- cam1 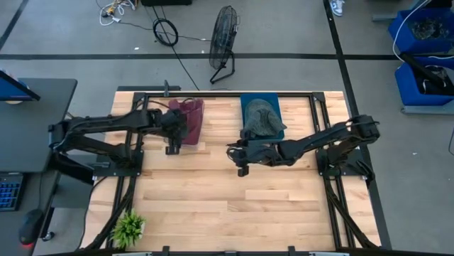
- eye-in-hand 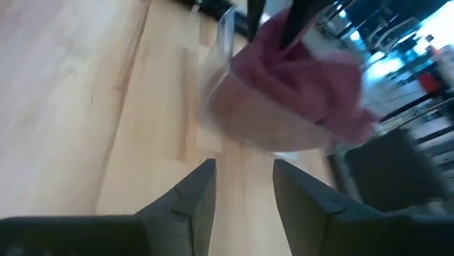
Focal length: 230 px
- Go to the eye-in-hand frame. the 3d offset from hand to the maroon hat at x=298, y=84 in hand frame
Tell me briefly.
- Roughly 0.074 metres right, 0.010 metres up and 0.172 metres forward.
